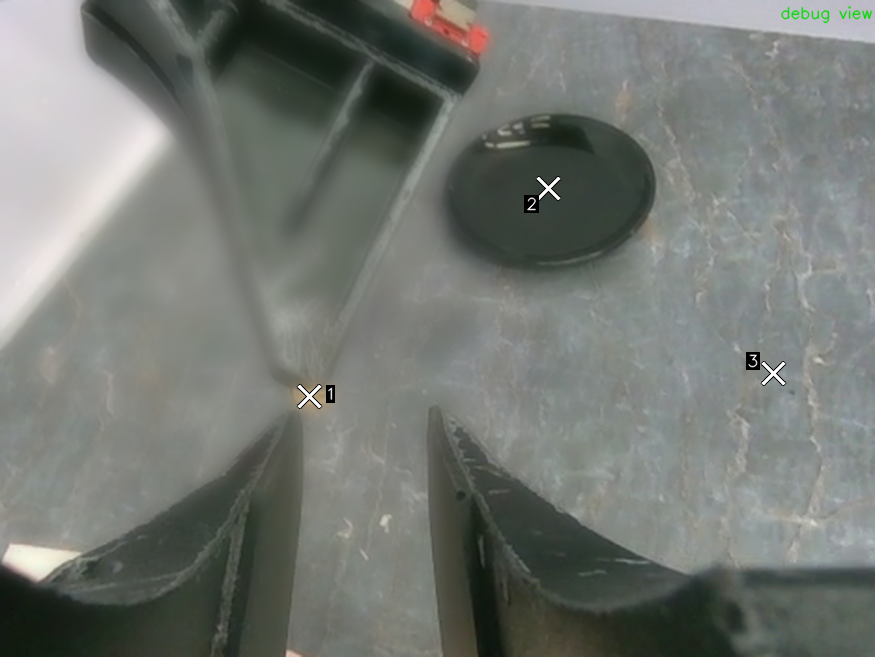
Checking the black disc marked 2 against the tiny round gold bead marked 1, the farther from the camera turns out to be the black disc.
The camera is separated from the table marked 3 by 439 millimeters.
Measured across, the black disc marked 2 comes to 149 millimeters.
